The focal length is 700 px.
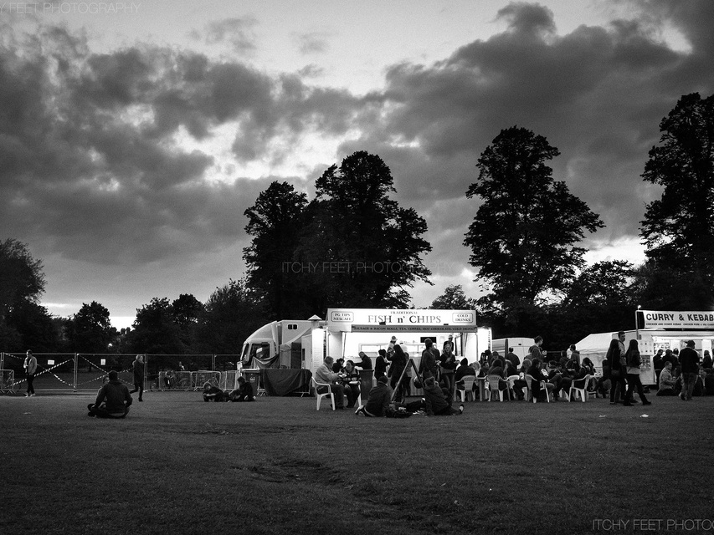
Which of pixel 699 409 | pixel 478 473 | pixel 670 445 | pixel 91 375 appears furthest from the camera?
pixel 91 375

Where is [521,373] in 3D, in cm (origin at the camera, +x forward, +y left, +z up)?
(2243, -530, -342)

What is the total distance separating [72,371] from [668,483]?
38134 millimetres

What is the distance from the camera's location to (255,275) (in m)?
52.9

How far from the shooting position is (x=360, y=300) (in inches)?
1739

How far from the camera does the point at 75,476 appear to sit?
22.4 ft

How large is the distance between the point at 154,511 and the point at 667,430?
8.51 metres

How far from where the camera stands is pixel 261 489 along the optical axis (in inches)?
249

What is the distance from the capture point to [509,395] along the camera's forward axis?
21.6m

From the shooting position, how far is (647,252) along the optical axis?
1678 inches

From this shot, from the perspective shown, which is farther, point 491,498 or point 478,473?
point 478,473

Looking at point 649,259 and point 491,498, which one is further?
point 649,259

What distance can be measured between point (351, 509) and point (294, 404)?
15.4 metres

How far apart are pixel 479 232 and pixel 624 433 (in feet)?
117

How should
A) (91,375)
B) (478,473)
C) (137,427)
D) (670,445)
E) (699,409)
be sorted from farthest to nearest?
(91,375) > (699,409) > (137,427) > (670,445) > (478,473)

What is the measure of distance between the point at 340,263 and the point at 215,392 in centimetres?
2329

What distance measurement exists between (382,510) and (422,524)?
53cm

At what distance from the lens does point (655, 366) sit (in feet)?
86.4

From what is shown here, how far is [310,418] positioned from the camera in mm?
14643

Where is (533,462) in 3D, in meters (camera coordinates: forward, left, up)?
(7.68, -1.95, -2.16)

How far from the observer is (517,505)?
18.3 ft

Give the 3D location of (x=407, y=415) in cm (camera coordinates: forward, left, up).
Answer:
(1465, -106, -311)

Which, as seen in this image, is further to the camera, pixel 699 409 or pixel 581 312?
pixel 581 312
